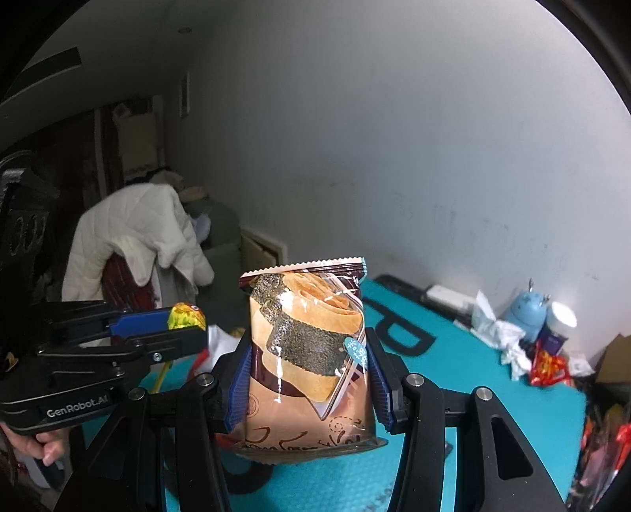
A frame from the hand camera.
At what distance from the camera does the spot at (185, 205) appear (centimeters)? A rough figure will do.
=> 132 centimeters
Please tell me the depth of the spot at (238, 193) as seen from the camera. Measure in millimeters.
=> 1120 millimeters
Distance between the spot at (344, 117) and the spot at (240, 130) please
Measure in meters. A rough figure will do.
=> 0.61 meters
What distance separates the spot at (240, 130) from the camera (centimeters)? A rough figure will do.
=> 93 centimeters
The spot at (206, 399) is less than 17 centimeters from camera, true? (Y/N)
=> Y
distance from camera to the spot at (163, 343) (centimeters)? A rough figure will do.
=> 11 centimeters
